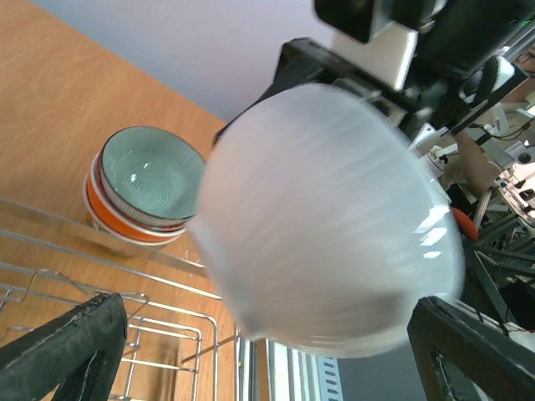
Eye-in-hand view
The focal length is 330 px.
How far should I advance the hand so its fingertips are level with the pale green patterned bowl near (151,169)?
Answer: 24.8 cm
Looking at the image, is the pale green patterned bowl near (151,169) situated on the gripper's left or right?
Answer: left
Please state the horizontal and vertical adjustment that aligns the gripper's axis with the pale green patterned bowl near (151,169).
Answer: left: 12.3 cm; down: 5.0 cm
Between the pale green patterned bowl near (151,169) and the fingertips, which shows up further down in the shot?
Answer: the fingertips
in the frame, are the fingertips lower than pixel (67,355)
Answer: no
